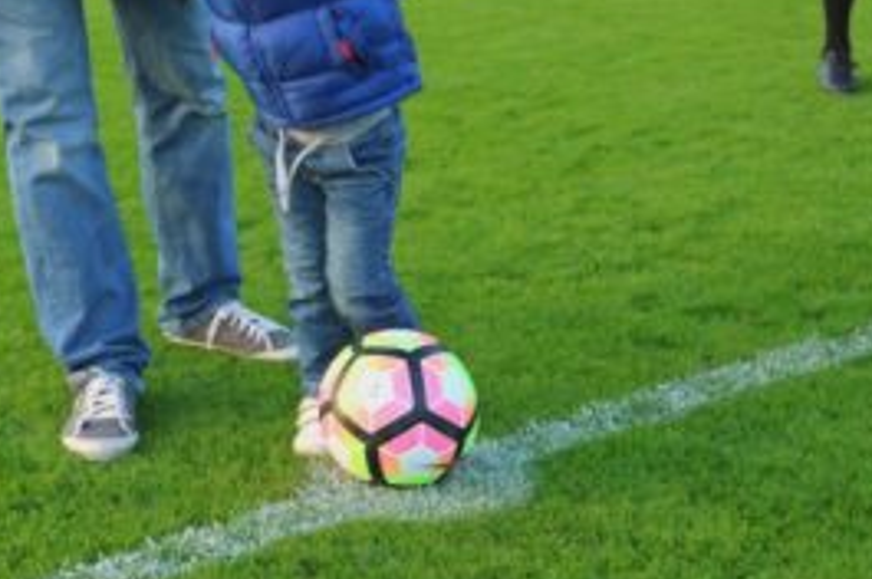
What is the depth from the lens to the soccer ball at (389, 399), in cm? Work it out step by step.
Edge pixels: (318, 406), (479, 406)
Real size across the line of sight ≈ 28.2 cm
Size in the image = 479 - 318 = 161 px
Focal length ≈ 1970 px
Depth = focal length * real size / size in the image = 1970 * 28.2 / 161 = 345.1 cm
